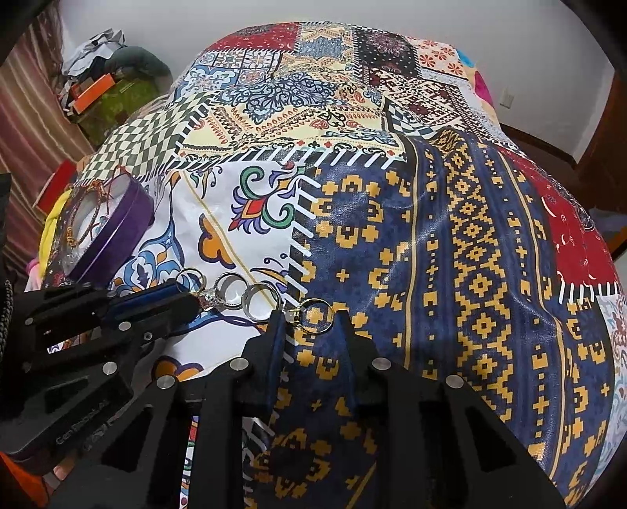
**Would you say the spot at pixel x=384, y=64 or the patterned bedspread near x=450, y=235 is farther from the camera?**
the spot at pixel x=384, y=64

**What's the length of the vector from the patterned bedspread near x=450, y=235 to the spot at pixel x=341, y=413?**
10.2 centimeters

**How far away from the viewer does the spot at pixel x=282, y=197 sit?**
13.9 centimeters

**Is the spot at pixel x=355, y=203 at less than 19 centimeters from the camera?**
yep

